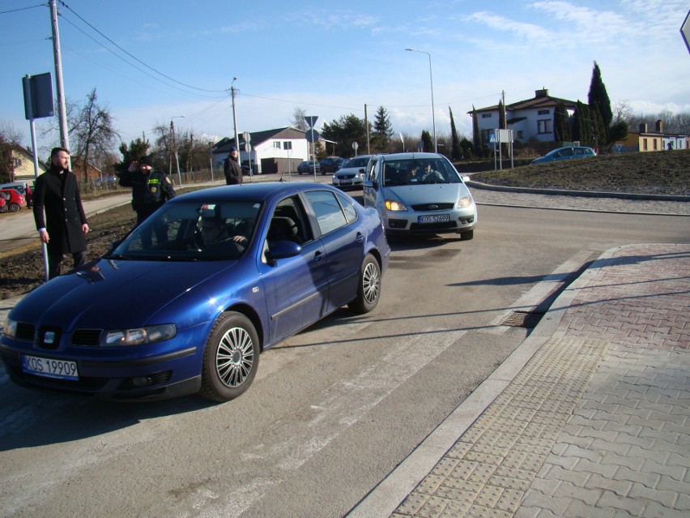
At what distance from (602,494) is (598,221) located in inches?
509

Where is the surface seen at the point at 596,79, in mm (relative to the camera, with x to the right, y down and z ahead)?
(29493, -20992, 71938)

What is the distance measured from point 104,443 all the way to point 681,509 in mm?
3491

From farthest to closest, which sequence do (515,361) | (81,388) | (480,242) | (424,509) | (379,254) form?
1. (480,242)
2. (379,254)
3. (515,361)
4. (81,388)
5. (424,509)

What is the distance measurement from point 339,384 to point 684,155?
25.1m

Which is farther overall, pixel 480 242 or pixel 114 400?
pixel 480 242

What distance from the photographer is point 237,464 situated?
3805 millimetres

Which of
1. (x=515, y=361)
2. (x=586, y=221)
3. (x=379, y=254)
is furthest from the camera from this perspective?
(x=586, y=221)

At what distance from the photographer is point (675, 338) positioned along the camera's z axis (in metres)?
5.78

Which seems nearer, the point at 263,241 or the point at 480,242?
the point at 263,241

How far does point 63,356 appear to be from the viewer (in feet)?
13.9

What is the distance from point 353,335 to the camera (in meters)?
6.43

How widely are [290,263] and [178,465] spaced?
220 centimetres

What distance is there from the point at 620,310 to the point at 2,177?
192 ft

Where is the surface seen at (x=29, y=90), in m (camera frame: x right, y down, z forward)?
(-4.68, -2.50, 9.10)

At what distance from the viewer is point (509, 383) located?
192 inches

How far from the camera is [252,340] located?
4883 millimetres

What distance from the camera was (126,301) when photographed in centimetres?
443

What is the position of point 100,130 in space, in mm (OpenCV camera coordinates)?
(-23578, -12315, 59031)

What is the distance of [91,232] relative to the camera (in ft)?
53.9

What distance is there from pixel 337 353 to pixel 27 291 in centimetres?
540

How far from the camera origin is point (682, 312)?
21.6 feet
